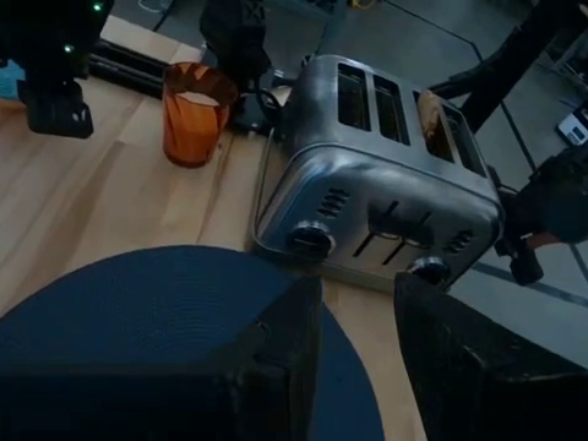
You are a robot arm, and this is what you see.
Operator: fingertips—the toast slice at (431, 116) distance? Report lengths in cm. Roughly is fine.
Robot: 42 cm.
